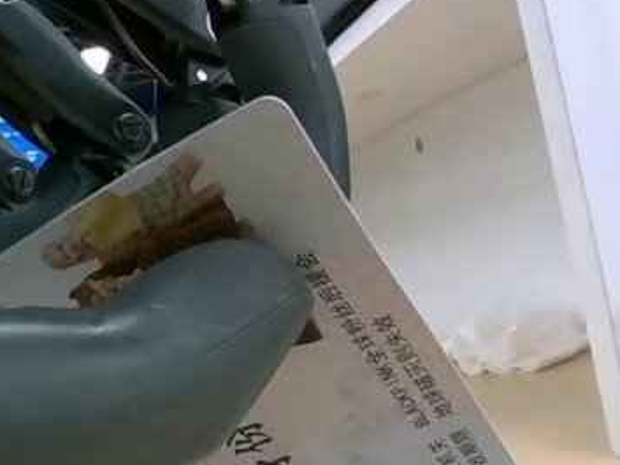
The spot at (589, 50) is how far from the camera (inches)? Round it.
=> The camera is 12 in from the spot at (589, 50).
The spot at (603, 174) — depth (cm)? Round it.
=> Its depth is about 31 cm.
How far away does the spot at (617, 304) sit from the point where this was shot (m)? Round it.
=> Roughly 0.31 m.
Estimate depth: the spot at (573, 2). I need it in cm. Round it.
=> Looks like 32 cm.
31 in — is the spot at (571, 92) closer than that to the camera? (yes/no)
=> yes
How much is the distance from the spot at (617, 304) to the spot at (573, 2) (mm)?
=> Straight line: 122 mm.
